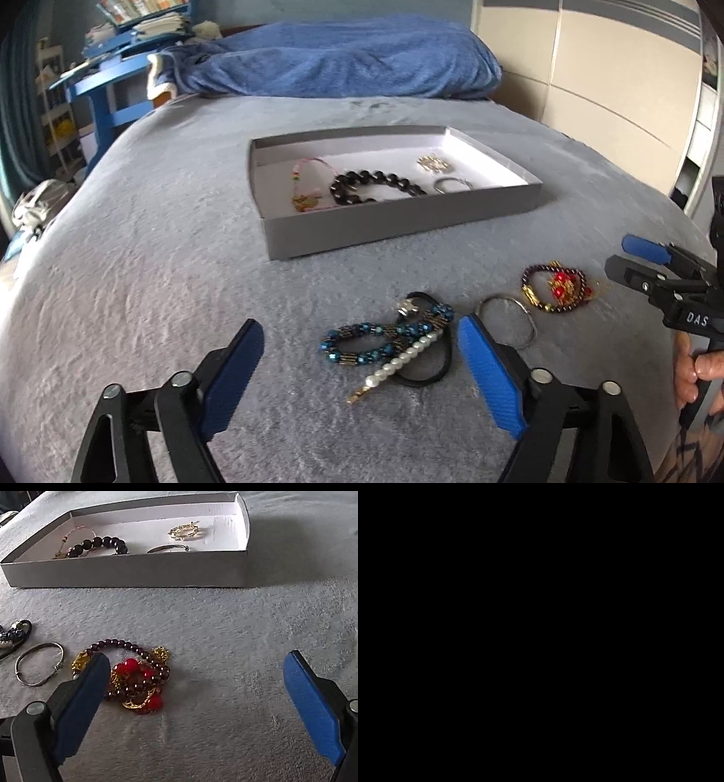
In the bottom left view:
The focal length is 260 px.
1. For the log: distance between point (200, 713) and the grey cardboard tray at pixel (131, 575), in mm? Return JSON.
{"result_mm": 146}
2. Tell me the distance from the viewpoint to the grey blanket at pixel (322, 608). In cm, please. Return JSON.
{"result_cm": 18.8}
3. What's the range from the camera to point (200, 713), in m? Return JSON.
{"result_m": 0.143}
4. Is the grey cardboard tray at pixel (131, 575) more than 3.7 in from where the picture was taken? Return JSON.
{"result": true}
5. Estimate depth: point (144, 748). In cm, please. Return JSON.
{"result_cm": 13.0}
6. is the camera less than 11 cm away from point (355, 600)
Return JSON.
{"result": false}
